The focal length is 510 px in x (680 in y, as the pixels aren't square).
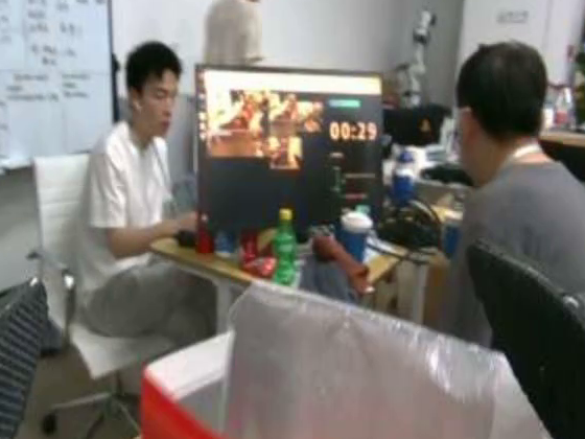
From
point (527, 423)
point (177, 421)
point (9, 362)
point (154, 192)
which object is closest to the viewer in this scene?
point (9, 362)

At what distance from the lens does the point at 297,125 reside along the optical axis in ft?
5.01

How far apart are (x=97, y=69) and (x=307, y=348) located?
98.05 inches

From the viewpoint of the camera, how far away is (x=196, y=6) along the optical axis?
10.644 ft

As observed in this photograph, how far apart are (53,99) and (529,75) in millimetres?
2147

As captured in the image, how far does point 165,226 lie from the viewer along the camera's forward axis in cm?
179.4

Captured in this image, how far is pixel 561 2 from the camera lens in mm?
4325

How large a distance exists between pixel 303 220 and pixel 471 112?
53.8 centimetres

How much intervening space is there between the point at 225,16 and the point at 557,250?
2.31 m

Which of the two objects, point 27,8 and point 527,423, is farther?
point 27,8

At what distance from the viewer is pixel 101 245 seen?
5.921ft

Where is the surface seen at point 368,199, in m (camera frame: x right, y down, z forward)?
(0.226, -0.045, 1.620)

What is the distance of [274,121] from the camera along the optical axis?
4.945 ft

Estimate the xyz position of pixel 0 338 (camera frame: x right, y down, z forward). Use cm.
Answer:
(-5.4, 1.7, 8.7)

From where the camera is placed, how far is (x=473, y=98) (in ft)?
4.01

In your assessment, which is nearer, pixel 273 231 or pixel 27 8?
pixel 273 231

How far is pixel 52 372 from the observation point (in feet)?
8.01

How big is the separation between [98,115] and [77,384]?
1093 mm

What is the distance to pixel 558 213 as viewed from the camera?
1096 mm

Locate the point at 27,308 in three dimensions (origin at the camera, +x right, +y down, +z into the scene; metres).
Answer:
(-0.056, 0.014, 0.100)

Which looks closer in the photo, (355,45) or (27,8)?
(27,8)

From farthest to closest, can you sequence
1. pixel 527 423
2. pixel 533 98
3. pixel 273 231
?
pixel 273 231
pixel 533 98
pixel 527 423

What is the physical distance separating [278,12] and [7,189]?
2.29 metres
